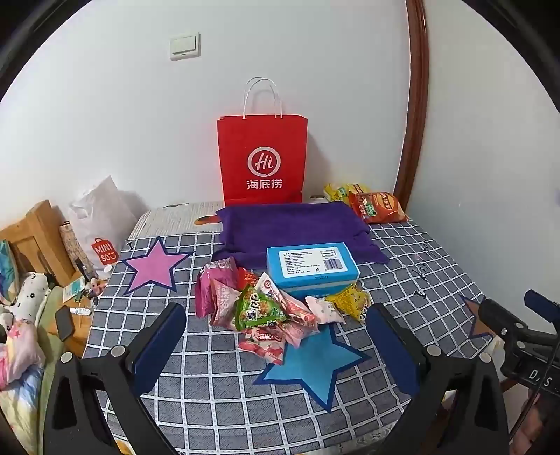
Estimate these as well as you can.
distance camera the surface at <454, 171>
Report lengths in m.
0.512 m
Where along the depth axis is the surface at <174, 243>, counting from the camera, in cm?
48.7 cm
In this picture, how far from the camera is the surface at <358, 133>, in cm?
63.5 cm
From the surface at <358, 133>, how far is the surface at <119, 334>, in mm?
854 mm
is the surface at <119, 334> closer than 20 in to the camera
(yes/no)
Yes
